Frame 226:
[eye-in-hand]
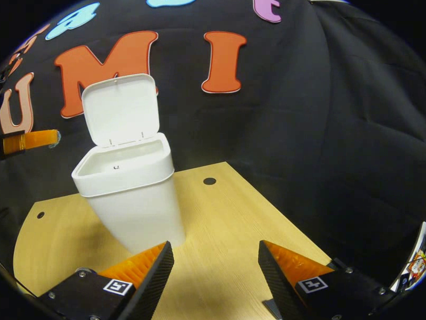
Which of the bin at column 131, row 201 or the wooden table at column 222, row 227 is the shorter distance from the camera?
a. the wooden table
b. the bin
b
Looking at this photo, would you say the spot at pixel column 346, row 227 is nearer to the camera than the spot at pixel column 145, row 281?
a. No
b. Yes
a
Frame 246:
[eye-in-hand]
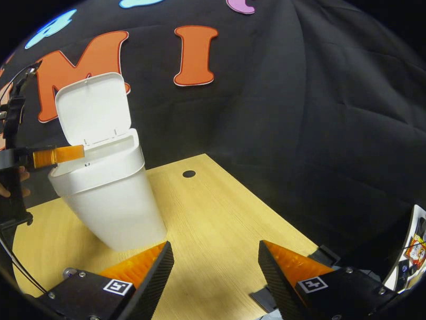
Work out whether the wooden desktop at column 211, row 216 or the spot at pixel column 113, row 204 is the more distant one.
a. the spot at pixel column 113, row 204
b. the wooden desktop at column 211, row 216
b
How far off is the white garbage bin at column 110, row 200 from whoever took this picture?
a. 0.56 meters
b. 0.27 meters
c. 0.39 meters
b
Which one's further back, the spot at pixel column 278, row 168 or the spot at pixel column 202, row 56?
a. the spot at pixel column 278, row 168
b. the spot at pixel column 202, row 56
a
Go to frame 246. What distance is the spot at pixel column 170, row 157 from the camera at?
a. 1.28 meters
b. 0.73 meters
b
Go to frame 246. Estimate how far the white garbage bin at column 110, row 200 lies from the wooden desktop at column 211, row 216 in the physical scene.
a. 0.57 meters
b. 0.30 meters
b
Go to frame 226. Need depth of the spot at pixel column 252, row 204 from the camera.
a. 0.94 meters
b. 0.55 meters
b
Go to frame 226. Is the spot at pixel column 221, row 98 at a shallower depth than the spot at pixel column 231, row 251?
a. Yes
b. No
b
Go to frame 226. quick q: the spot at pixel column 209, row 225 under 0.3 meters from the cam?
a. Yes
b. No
b
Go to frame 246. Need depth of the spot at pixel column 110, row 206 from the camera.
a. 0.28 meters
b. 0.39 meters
a
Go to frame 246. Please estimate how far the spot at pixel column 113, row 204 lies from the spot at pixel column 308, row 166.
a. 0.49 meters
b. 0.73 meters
b
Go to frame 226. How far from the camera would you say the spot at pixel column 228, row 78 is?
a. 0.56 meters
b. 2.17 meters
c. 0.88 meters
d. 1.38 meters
a
